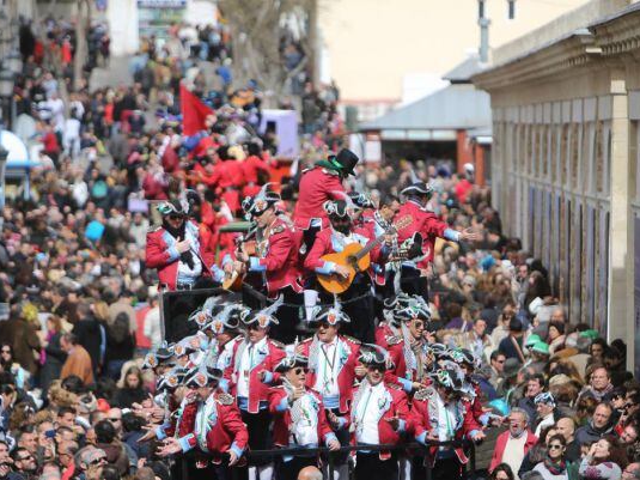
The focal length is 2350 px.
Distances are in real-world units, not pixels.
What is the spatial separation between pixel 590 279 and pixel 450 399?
46.7 ft

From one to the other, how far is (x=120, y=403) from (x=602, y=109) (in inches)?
348

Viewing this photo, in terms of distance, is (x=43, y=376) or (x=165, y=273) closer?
(x=165, y=273)

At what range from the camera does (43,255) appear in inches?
1436

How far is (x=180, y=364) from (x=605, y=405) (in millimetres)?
3382

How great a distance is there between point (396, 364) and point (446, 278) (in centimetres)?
1674

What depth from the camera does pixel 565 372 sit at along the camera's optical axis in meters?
21.4

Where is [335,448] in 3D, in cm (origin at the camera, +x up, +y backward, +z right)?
(-134, -1514, 10)

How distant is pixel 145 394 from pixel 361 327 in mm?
6837

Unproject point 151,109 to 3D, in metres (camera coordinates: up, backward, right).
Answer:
(3.47, -62.57, -4.49)

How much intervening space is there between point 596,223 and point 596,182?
0.52 metres

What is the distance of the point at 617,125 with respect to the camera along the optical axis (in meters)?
27.5

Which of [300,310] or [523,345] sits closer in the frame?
[300,310]

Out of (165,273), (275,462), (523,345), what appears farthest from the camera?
(523,345)

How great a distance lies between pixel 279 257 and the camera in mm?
15995

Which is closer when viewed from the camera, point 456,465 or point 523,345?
point 456,465

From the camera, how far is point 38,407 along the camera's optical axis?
76.7 ft

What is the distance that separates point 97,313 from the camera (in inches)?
1123

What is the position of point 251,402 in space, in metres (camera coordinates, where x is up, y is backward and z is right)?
(-1.08, -15.66, -0.45)

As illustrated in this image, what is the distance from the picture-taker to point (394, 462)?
15442 millimetres

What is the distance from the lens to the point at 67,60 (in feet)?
230

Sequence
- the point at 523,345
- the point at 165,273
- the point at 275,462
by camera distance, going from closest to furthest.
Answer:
the point at 275,462 < the point at 165,273 < the point at 523,345

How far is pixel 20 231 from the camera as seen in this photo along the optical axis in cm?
3904
